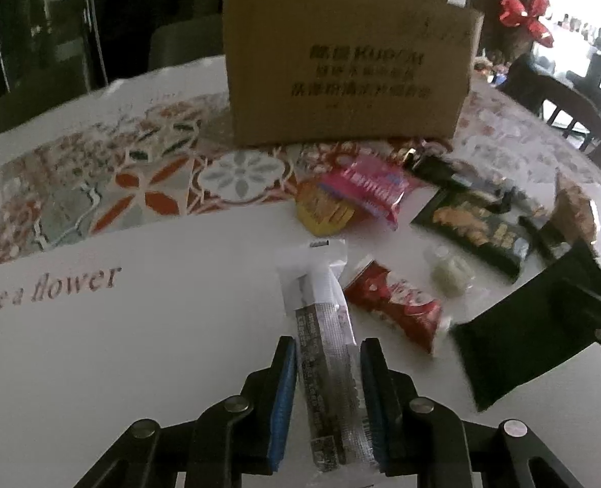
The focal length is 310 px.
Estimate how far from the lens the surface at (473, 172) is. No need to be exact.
I'd estimate 264 millimetres.
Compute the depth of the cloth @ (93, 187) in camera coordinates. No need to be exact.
About 264 millimetres.
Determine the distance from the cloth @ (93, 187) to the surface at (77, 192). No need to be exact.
It comes to 22 millimetres.
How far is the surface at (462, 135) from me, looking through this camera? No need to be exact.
It's 321 millimetres away.
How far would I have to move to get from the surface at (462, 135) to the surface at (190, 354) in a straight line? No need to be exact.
Best guess: 356 millimetres.
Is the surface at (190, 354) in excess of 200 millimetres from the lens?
no
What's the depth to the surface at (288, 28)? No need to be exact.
Its depth is about 202 millimetres.
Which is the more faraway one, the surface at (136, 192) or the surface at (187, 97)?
The surface at (187, 97) is further away.
